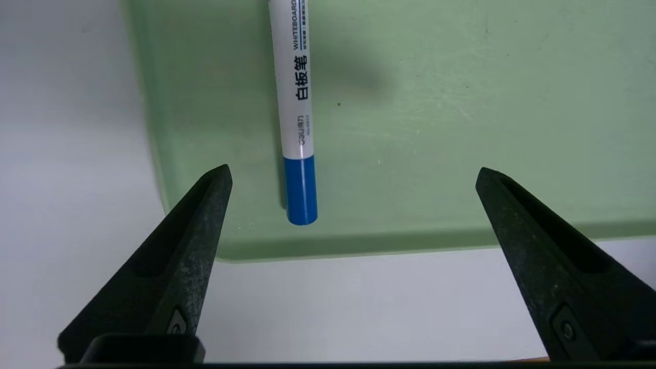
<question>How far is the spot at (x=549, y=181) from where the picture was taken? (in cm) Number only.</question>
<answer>20.6</answer>
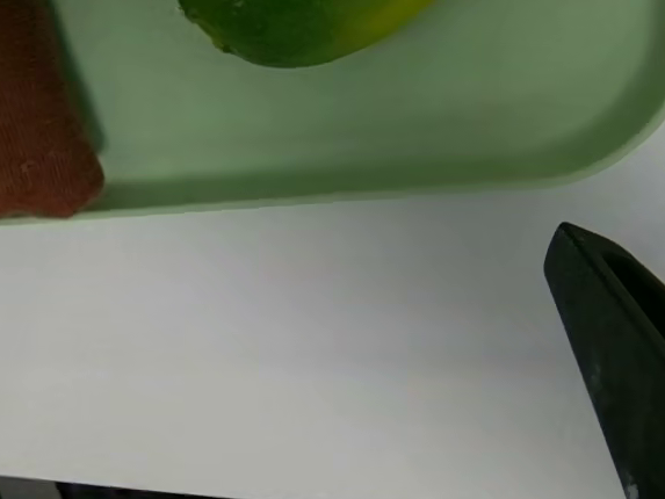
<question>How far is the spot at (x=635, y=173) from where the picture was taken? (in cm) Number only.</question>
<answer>21.7</answer>
